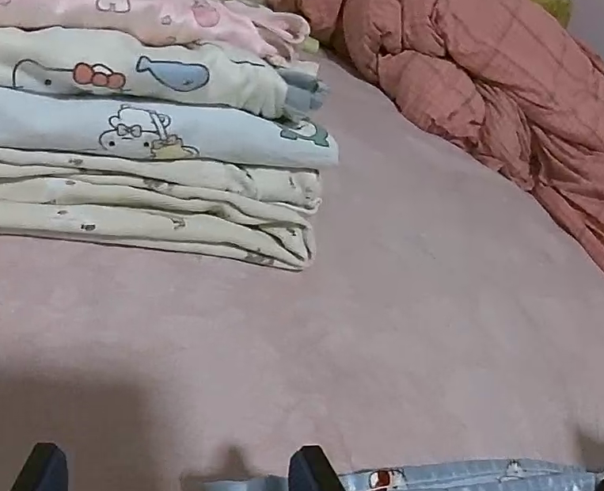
The z-distance from the camera to point (x=36, y=63) is 0.172 metres.
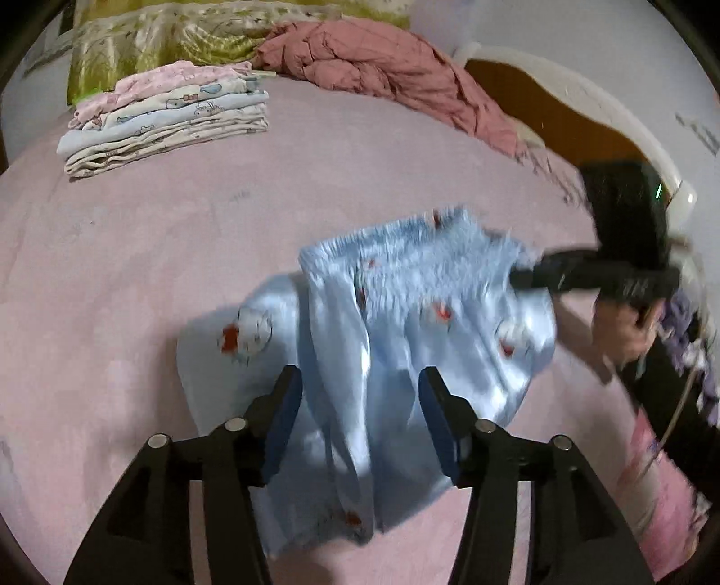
The z-distance from the camera to point (x=266, y=244) is 0.207 metres.
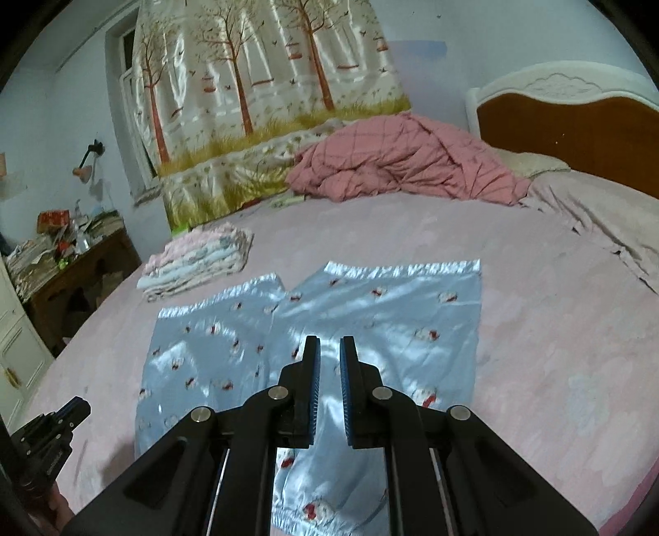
The z-distance from the camera to point (x=372, y=212) is 0.772 metres.
